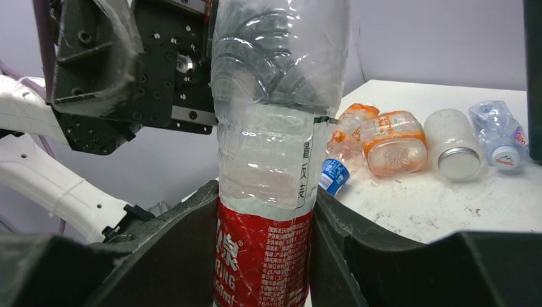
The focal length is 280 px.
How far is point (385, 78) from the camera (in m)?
0.866
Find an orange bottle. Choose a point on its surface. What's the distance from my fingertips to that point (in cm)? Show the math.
Where the fingertips would meet: pixel (263, 187), depth ≈ 14.9 cm
Orange bottle: pixel (394, 144), depth ≈ 46.6 cm
Ahead = object depth - fingertip depth = 46.6 - 14.9 = 31.7 cm
Right of the fingertips ≈ 21.4 cm
Down from the fingertips ≈ -3.3 cm
Distance = sqrt(ahead^2 + right^2 + down^2) = sqrt(31.7^2 + 21.4^2 + (-3.3)^2) = 38.4 cm
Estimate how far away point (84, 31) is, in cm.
13.5
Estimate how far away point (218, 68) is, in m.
0.101
